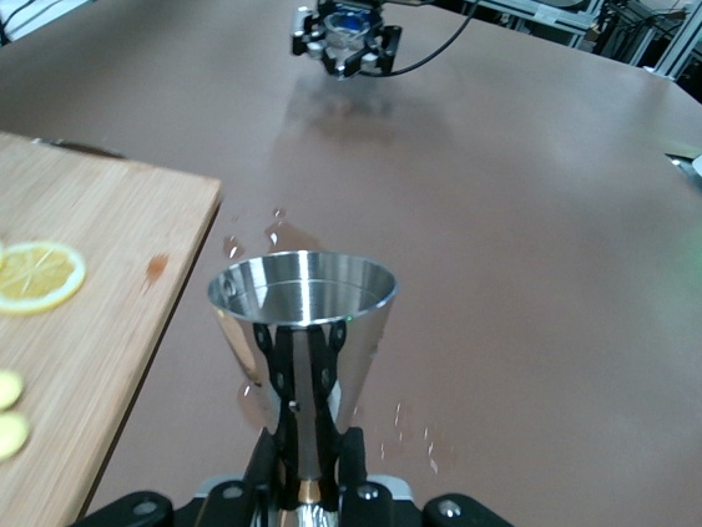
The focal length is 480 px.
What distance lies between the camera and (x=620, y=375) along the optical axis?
0.38 metres

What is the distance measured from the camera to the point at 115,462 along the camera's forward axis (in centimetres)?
23.9

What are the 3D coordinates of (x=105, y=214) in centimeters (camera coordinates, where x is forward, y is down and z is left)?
(35.0, -3.6, 18.0)

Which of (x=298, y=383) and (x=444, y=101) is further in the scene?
(x=444, y=101)

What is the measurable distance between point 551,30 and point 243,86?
67.43 inches

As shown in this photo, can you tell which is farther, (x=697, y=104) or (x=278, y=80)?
(x=697, y=104)

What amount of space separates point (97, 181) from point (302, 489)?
1.095ft

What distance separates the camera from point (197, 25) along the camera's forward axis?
74.1 centimetres

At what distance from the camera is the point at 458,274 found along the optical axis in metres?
0.43

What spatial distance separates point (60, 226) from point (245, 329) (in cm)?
29.1

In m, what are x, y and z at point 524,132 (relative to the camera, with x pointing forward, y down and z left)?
(0.731, -0.196, -0.260)

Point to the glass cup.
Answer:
(346, 29)

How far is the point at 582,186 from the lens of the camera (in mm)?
635

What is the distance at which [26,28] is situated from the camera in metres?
0.60

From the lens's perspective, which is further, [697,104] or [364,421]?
[697,104]

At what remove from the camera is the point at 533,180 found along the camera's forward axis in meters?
0.61

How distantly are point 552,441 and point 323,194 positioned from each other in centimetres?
28.7

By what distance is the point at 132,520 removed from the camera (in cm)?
10.3
